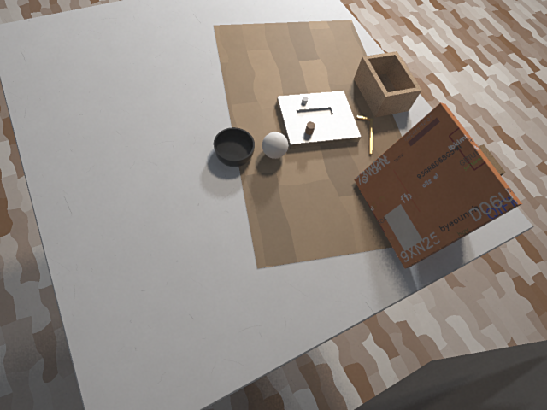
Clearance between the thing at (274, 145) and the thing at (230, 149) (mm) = 12 mm
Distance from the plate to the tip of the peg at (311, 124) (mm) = 17 mm
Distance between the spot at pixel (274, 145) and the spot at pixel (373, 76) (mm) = 233 mm
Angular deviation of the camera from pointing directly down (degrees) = 28 degrees
